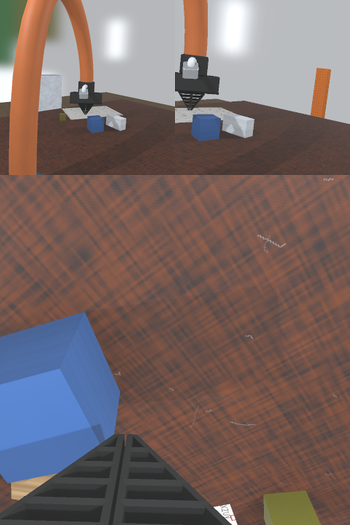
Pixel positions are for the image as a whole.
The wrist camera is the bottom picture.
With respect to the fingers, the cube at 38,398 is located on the left.
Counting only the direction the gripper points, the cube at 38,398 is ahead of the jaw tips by 1.6 cm.
